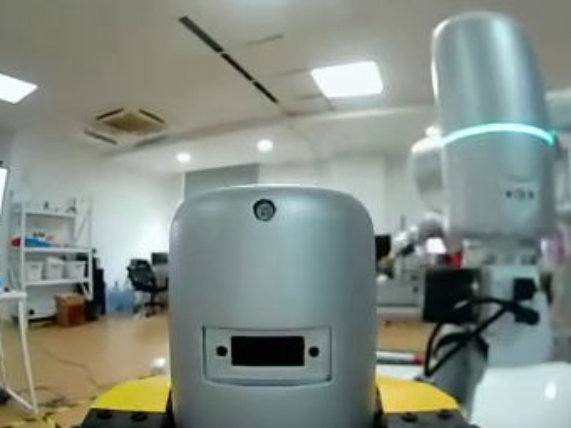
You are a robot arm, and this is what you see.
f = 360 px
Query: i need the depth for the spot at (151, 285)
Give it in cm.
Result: 483.5 centimetres
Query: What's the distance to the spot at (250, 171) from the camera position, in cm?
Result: 562.7 centimetres
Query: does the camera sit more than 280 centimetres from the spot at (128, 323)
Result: Yep
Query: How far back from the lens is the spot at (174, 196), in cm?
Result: 602.6 centimetres
